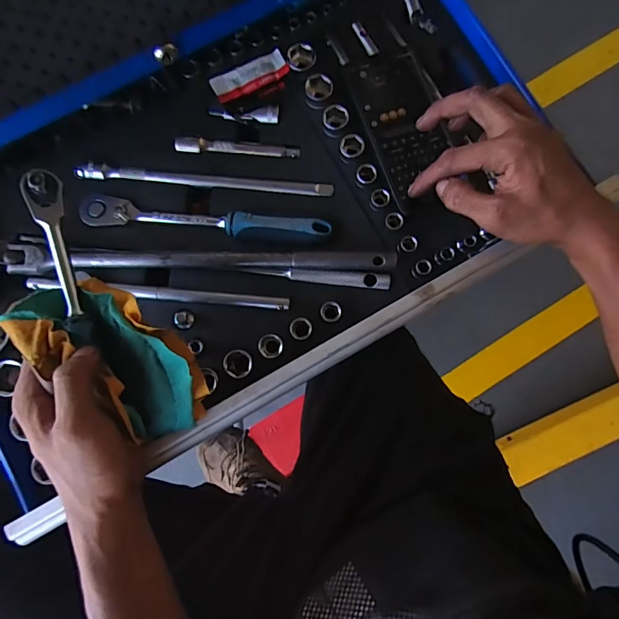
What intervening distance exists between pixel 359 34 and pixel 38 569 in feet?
1.941

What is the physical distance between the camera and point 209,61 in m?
0.424

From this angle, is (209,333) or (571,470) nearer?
(209,333)

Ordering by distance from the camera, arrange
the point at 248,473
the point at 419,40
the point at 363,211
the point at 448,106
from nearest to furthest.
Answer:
the point at 448,106, the point at 363,211, the point at 419,40, the point at 248,473

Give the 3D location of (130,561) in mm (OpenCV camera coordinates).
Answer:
(-129, 182, 296)

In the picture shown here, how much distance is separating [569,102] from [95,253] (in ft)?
5.207

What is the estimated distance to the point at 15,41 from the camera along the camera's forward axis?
1.123ft

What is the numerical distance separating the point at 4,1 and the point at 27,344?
301mm

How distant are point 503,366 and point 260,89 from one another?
115.9cm

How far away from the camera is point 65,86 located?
1.146ft

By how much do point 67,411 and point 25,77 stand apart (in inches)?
11.15

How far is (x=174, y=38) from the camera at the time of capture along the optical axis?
353 millimetres

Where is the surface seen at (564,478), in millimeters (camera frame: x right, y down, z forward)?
(761, 503, 1223)

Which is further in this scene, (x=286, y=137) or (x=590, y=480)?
(x=590, y=480)

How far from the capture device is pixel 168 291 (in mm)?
393

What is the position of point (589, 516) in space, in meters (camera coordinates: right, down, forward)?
(0.808, 0.597, 1.185)

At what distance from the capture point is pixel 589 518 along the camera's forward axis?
118.6 centimetres

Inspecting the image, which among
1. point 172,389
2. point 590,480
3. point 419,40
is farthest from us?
point 590,480

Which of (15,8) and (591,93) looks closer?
(15,8)

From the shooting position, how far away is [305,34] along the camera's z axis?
43.2 cm

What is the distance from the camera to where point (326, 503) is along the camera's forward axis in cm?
41.1

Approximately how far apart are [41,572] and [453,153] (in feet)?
1.613

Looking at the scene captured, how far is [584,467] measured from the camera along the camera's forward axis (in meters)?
1.184
